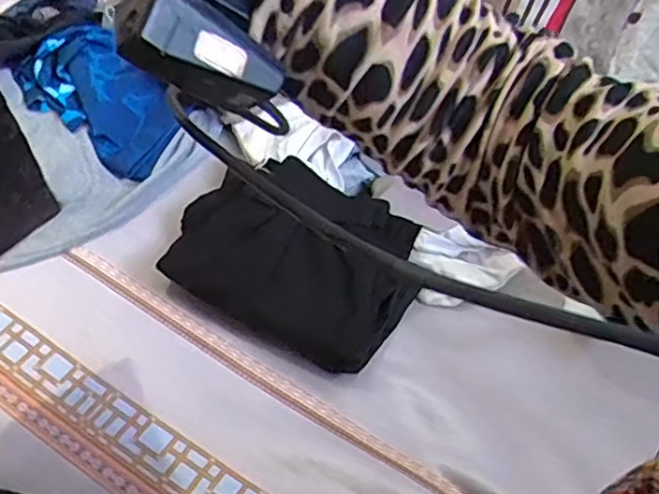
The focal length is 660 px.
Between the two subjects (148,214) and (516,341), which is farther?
(148,214)

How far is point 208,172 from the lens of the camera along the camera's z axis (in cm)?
85.9

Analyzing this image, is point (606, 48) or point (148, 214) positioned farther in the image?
point (606, 48)

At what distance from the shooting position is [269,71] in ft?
0.940

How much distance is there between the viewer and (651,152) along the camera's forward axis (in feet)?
0.882

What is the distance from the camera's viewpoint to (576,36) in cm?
108.0

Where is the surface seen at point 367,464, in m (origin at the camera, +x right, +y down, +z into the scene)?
(0.037, 0.213, 0.648)

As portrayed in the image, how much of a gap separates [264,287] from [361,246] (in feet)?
0.400

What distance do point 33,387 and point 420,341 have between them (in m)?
0.420

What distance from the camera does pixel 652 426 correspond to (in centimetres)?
68.6

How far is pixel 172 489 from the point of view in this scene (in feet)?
2.019

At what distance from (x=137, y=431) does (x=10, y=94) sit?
49.0 centimetres

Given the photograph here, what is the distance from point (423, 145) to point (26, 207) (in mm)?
329

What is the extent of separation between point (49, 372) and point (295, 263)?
0.289 metres

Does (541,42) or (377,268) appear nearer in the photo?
(541,42)

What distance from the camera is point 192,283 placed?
0.750 m

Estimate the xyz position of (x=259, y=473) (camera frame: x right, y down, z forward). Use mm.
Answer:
(-68, 221, 642)

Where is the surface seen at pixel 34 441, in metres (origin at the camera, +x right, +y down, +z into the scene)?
(-0.288, 0.190, 0.635)

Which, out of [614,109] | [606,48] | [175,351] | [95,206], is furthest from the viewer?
[606,48]

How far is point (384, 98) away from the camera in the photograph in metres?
0.311

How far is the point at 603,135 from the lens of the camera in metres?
0.286

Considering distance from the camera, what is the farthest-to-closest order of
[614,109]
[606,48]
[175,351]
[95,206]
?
1. [606,48]
2. [95,206]
3. [175,351]
4. [614,109]

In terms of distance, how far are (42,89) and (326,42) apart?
68.1 cm
